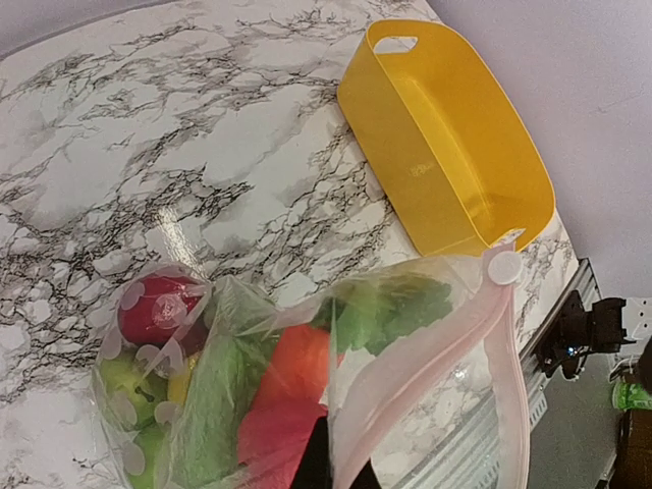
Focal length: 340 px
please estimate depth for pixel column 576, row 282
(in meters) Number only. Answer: 0.586
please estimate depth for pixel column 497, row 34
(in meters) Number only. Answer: 0.564
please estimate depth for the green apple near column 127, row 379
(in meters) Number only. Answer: 0.202
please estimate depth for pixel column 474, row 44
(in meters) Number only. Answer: 0.617
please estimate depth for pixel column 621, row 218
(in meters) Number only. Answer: 0.525
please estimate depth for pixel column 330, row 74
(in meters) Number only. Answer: 0.437
